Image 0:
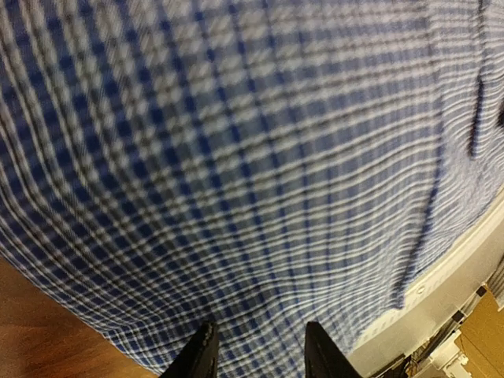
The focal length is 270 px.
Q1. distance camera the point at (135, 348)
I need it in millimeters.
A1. 91

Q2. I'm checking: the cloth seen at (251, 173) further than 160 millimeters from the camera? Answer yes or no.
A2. no

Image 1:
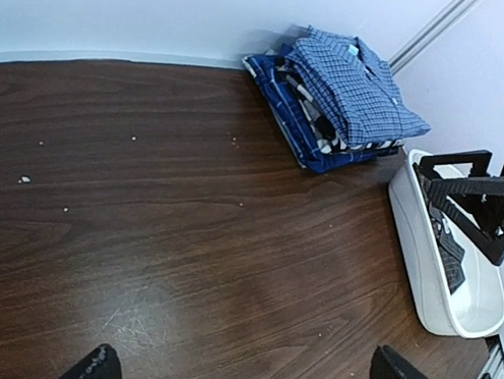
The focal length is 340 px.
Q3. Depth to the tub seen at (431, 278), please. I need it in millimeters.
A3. 474

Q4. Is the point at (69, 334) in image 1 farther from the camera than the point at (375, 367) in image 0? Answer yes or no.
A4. no

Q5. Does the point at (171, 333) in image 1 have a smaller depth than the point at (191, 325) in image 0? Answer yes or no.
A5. no

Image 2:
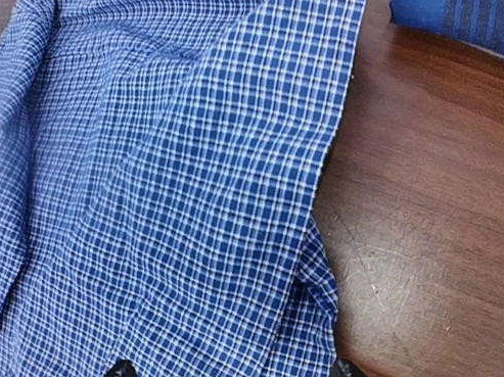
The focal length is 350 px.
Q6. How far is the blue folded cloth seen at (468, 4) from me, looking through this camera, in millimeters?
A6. 134

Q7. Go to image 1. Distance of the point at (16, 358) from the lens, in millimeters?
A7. 222

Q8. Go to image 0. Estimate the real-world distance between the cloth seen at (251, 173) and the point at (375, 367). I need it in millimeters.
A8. 471

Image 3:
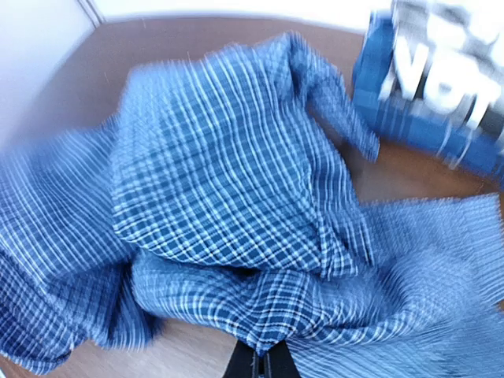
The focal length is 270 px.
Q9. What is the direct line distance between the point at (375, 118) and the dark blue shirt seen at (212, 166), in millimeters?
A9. 165

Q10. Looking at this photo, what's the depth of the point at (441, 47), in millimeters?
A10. 184

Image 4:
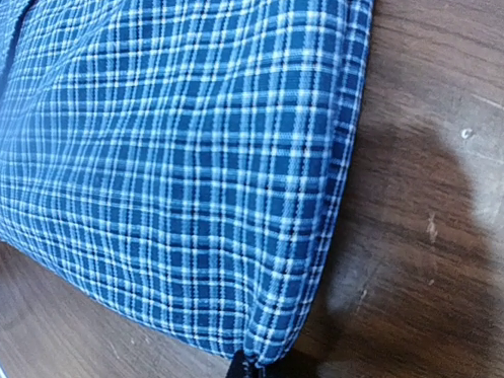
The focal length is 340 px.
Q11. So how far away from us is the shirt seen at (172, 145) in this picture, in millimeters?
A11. 105

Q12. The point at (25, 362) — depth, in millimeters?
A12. 190

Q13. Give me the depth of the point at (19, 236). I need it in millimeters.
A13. 149

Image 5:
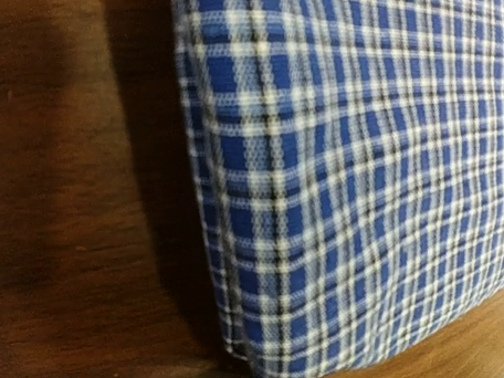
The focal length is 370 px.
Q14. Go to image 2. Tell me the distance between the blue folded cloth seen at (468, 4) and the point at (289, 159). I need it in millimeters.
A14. 124

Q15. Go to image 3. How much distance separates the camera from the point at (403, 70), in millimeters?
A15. 180

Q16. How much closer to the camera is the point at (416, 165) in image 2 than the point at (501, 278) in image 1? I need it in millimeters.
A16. 463

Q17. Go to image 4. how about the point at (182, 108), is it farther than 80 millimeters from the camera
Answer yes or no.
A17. yes

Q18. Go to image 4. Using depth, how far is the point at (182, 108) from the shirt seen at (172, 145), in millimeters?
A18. 12

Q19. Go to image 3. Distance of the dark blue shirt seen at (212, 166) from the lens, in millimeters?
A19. 157

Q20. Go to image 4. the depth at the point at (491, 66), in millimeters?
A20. 67

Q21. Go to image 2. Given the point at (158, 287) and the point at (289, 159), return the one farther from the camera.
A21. point at (158, 287)

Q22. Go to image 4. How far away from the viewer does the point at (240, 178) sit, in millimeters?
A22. 92

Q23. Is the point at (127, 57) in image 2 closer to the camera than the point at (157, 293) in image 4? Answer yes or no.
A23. no

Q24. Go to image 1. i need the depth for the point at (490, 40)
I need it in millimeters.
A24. 580

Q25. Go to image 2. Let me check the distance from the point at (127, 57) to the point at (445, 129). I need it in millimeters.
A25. 195

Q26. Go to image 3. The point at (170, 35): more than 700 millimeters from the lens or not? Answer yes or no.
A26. no

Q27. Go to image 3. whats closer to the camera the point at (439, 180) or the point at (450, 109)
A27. point at (450, 109)

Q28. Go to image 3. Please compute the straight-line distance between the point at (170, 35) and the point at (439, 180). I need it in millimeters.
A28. 465

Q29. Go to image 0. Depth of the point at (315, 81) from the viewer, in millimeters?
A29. 65

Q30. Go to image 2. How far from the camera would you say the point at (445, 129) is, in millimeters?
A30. 161

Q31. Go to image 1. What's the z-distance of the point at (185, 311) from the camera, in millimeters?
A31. 327

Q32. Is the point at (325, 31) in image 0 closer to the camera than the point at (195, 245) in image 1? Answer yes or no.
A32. yes

